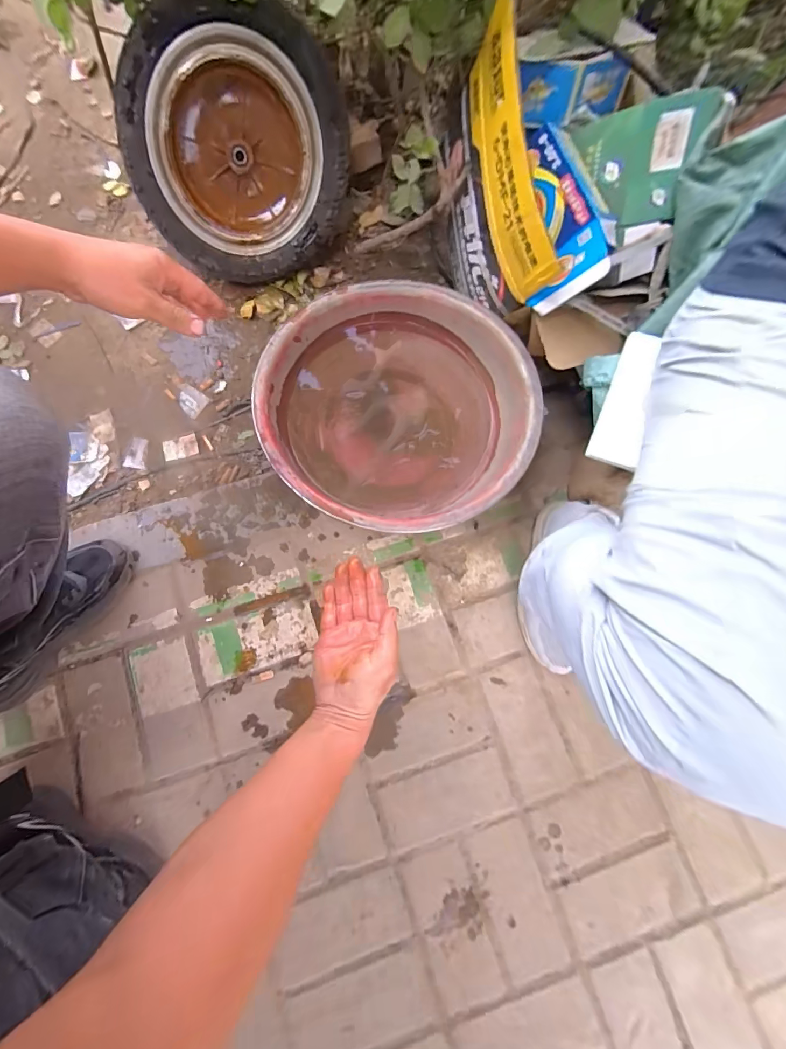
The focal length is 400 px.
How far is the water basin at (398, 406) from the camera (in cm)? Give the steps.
Edges: (252, 406), (545, 408)
Physical span ≈ 46.4 cm
Apparent span = sqrt((545 - 252)^2 + (408 - 406)^2) = 293 px
Depth = focal length * physical span / apparent span = 400 * 46.4 / 293 = 63.3 cm
